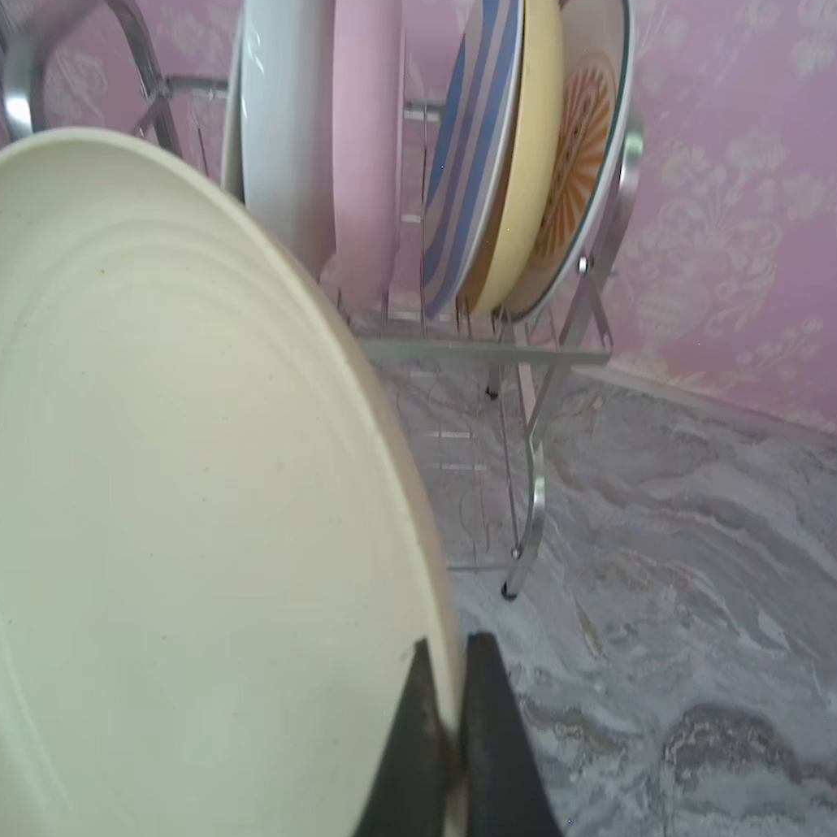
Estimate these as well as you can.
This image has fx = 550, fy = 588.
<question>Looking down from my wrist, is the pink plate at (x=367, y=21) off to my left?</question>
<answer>Yes</answer>
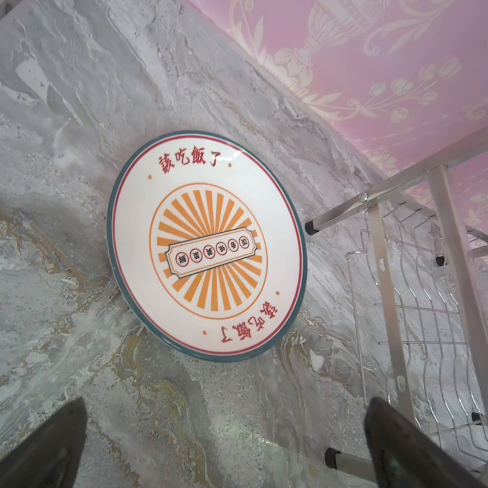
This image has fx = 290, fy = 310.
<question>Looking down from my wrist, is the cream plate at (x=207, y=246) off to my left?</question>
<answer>Yes</answer>
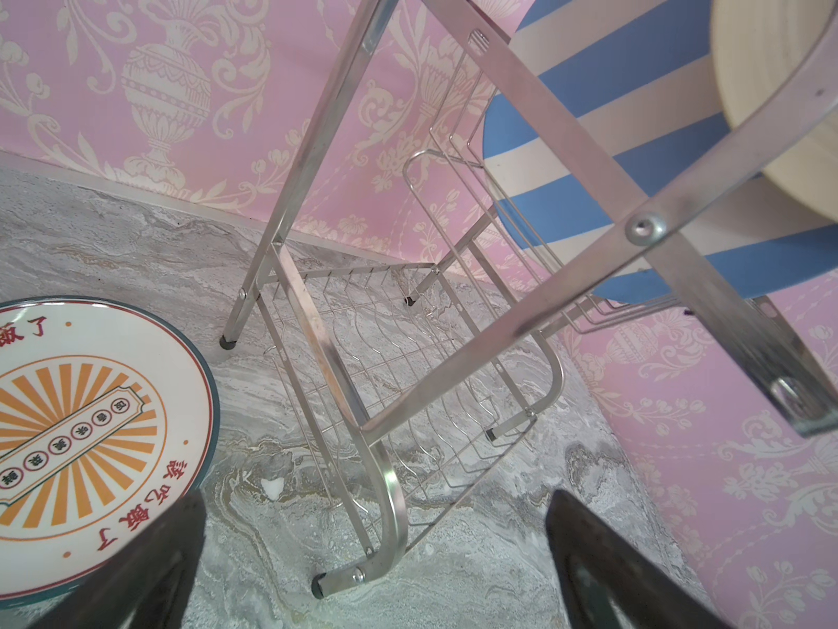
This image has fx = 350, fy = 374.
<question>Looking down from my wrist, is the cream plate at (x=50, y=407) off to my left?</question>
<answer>Yes</answer>
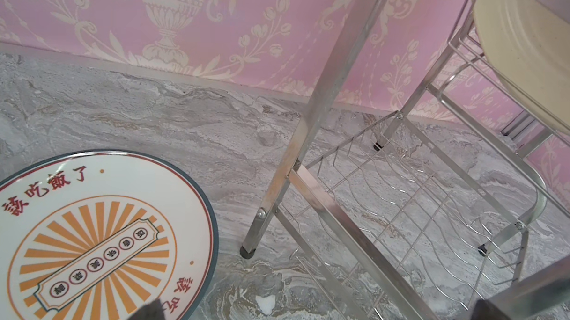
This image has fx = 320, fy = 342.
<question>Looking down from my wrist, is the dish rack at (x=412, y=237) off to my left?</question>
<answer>No</answer>
